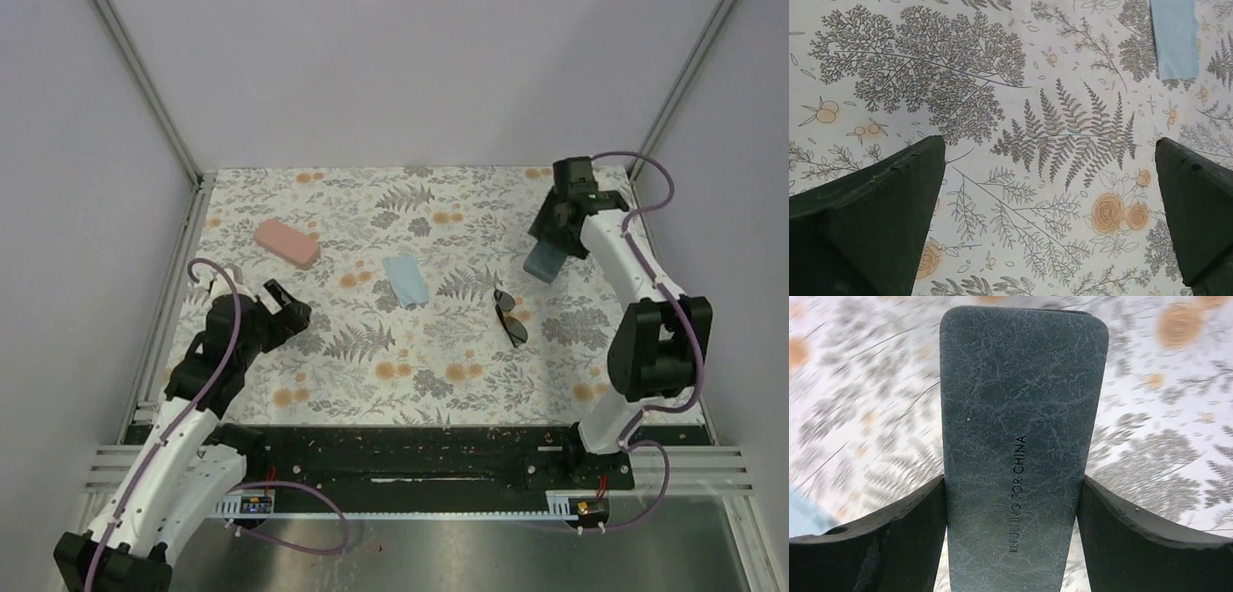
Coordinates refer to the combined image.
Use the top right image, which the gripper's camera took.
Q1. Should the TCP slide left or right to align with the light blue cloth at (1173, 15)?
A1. Should be right.

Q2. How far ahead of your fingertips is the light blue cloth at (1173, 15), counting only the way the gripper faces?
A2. Close to 254 mm.

